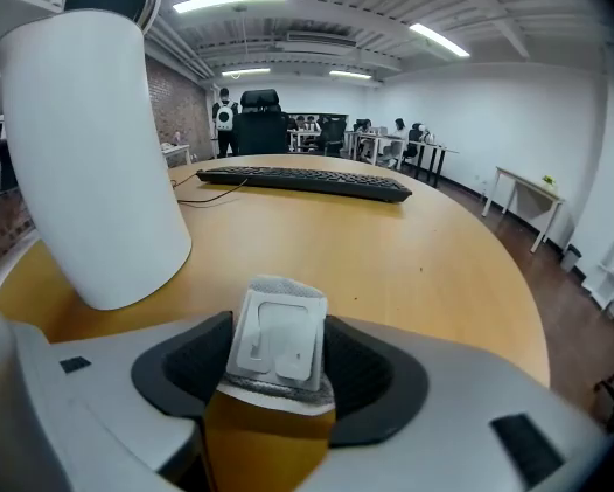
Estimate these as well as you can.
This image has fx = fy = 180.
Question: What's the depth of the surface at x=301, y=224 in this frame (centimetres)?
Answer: Roughly 22.2 cm

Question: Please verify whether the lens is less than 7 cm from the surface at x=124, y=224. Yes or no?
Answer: No

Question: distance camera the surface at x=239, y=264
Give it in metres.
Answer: Roughly 0.161 m

